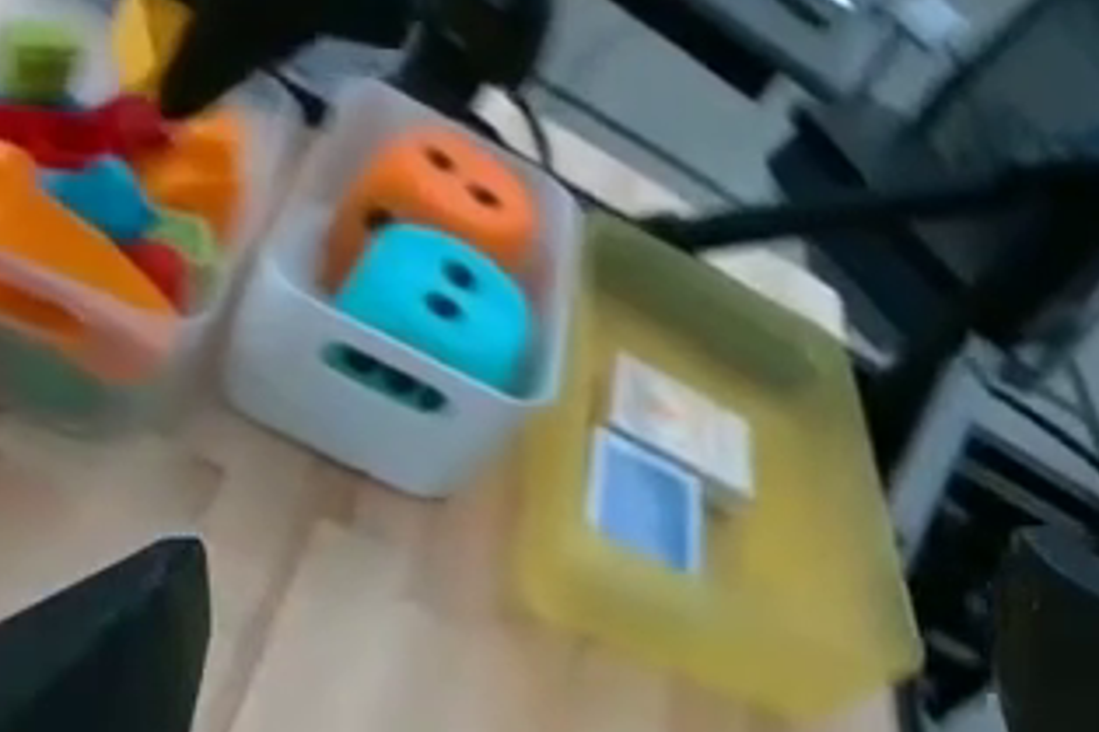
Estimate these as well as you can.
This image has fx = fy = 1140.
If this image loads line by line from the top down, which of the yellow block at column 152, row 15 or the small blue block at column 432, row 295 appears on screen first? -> the yellow block
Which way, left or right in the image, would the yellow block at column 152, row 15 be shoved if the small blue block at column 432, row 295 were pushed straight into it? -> left
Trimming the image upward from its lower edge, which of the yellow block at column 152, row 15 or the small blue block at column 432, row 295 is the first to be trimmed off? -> the small blue block
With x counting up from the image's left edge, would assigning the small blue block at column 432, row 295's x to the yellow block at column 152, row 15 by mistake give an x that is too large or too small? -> too large
